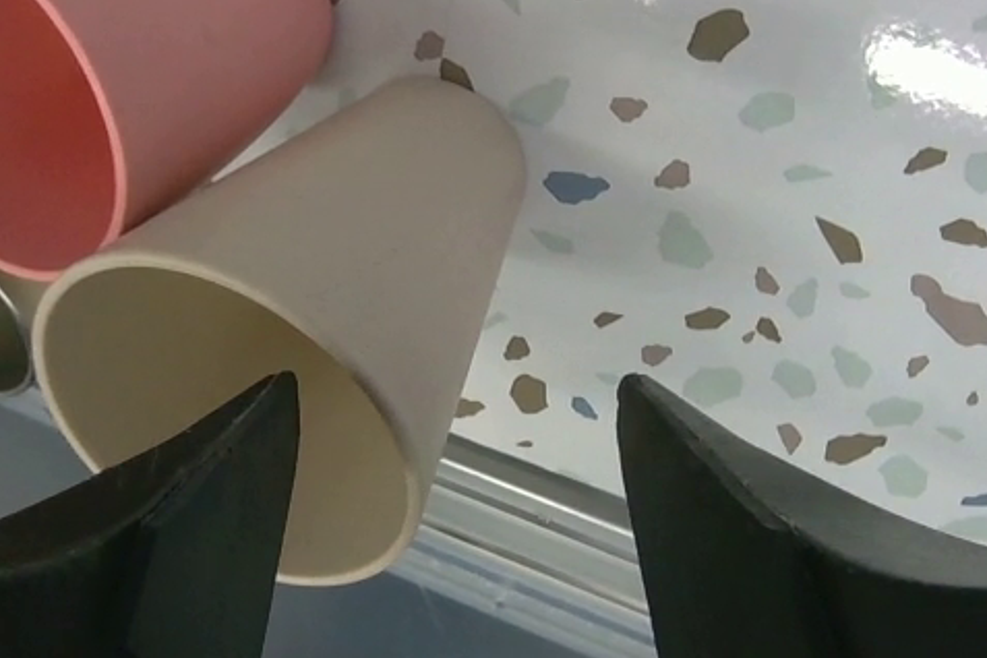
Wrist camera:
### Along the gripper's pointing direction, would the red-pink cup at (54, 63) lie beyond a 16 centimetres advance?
no

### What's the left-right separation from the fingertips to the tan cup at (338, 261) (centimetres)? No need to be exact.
2 to the left

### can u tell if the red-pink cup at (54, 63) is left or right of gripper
left

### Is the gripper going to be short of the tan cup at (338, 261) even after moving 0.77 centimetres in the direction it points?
yes

